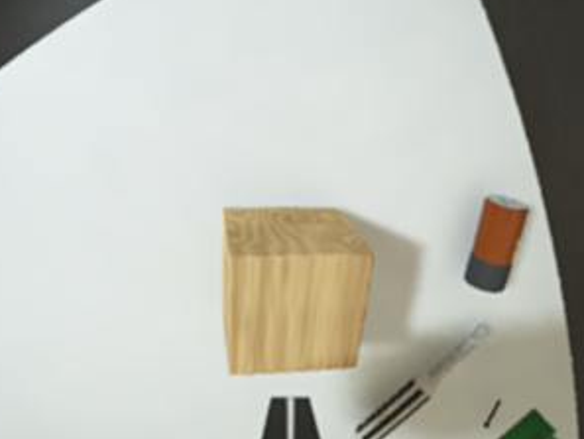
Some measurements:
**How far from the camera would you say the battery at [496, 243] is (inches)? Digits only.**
9.8

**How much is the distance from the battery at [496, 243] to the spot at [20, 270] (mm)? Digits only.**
253

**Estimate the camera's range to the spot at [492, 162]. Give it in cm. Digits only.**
25.7

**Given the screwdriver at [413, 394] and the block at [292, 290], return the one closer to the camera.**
block

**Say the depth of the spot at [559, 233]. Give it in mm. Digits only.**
1133

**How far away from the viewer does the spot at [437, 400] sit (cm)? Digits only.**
31.6

